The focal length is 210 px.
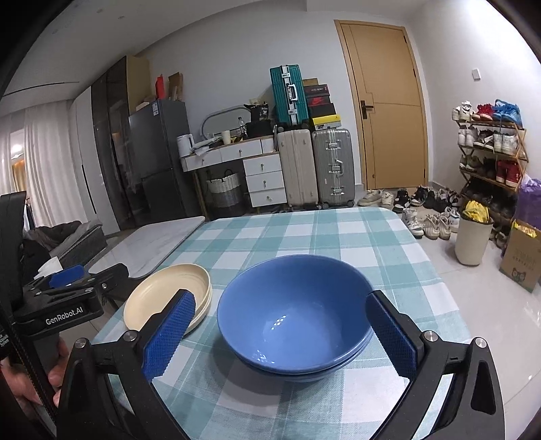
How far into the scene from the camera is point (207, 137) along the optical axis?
2.091 meters

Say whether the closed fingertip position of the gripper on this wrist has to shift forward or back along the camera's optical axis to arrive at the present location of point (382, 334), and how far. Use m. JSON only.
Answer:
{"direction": "back", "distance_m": 0.046}

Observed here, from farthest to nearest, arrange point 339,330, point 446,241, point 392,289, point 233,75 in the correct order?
point 233,75 > point 446,241 > point 392,289 > point 339,330

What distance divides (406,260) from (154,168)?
2.316 m

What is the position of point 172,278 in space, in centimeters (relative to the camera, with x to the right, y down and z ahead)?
(-23.9, 9.8, 41.4)

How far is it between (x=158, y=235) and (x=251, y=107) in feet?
4.540

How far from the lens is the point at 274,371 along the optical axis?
13.9cm

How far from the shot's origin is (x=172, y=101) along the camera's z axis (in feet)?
5.571

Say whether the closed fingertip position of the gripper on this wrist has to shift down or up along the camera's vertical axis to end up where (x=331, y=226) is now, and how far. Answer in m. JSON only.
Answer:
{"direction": "up", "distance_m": 0.059}

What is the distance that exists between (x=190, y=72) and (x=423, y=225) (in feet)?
9.420

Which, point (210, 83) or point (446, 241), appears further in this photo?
point (210, 83)

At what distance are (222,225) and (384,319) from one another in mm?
687

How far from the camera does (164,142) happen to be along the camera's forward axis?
171.2 cm

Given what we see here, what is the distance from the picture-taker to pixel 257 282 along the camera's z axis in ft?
0.884

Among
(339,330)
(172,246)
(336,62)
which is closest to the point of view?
(339,330)

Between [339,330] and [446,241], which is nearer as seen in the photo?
[339,330]

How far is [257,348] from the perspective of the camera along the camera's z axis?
0.221m

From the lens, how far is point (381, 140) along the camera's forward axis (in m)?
1.971

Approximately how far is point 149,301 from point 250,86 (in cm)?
229.6

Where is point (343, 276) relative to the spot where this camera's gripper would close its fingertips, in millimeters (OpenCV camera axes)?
(79, 16, 121)

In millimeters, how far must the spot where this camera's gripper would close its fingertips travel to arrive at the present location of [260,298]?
150

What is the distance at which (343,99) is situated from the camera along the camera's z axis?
1822 millimetres

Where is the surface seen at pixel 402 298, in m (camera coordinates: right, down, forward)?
(0.206, 0.107, 0.294)

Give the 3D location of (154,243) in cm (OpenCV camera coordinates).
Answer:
(-64.0, 4.6, 92.1)

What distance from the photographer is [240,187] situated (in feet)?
6.726

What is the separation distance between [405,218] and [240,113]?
6.240 feet

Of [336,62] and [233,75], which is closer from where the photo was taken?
[336,62]
